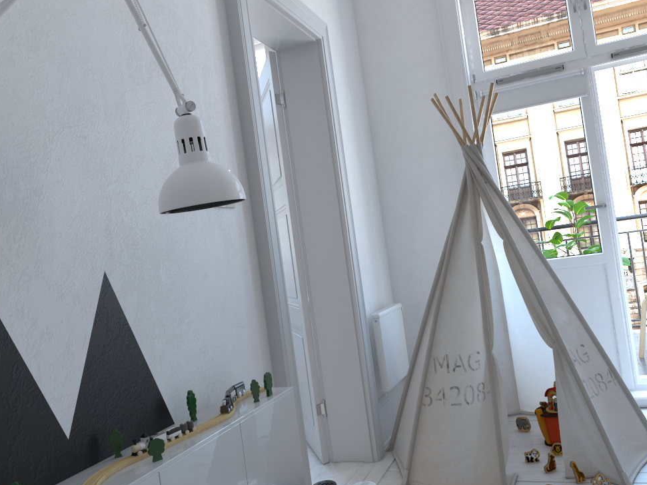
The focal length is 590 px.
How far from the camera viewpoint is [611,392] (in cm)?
255

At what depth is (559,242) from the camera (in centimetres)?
339

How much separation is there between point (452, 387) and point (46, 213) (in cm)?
186

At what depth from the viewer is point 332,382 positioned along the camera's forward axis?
289 centimetres

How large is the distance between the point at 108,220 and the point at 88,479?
0.58 metres

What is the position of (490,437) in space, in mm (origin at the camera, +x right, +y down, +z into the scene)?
(658, 770, 2335)

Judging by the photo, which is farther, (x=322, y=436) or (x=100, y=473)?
(x=322, y=436)

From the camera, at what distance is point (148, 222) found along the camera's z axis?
1546 mm

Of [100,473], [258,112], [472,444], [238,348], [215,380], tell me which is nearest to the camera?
[100,473]

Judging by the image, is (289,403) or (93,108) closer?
(93,108)

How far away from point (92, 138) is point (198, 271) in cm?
50

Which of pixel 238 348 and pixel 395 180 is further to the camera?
pixel 395 180

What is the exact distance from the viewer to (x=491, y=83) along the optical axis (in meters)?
2.67

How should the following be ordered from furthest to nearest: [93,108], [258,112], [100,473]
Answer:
[258,112] > [93,108] > [100,473]

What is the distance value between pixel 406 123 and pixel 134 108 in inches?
89.1

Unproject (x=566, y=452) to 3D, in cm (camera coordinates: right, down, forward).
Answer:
(99, 86, 242)

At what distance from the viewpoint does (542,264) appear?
267cm

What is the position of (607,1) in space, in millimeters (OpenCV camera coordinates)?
(1566, -1329, 3265)

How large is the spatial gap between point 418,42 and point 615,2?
42.4 inches

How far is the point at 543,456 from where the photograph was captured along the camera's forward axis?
2.63m

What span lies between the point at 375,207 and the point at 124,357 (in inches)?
91.0

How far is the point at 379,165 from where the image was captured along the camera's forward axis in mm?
3627

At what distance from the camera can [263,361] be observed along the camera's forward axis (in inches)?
79.3
